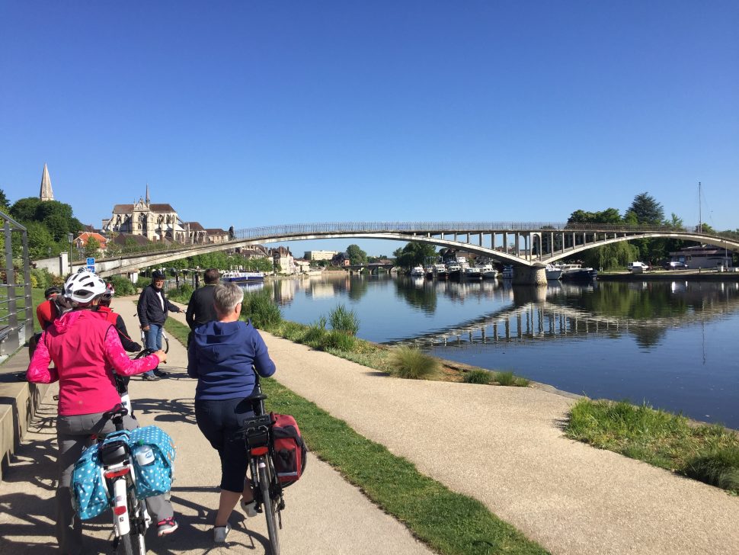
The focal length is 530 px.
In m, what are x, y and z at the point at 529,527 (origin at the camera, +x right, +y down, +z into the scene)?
(1.20, 1.88, 4.00)

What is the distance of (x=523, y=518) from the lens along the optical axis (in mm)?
4156

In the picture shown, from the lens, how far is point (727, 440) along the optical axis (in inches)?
251

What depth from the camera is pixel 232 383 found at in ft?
11.4

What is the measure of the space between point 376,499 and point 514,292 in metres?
57.8

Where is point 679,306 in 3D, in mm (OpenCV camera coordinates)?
(20259, 1864, 34688)

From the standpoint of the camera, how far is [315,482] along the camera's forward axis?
15.6 ft

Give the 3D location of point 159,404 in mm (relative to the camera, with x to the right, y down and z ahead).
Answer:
(-3063, 1851, 7758)

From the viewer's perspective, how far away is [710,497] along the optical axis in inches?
182

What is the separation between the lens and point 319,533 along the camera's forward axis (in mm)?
3785

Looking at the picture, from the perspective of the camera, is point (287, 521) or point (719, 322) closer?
point (287, 521)

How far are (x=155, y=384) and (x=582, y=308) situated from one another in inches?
1271

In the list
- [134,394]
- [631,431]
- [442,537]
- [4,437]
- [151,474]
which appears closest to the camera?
[151,474]

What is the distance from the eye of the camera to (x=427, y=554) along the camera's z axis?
3.50 metres

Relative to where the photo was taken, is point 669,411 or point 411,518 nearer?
point 411,518

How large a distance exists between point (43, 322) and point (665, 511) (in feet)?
24.0

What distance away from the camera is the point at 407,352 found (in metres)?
11.5

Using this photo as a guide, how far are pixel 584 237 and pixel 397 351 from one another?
69732 mm

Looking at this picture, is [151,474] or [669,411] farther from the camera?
[669,411]

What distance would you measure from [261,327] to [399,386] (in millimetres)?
11627

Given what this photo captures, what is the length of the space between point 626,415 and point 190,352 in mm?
6020

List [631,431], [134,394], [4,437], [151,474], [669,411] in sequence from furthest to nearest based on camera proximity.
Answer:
[669,411] > [134,394] > [631,431] > [4,437] > [151,474]

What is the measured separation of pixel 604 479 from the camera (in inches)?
197
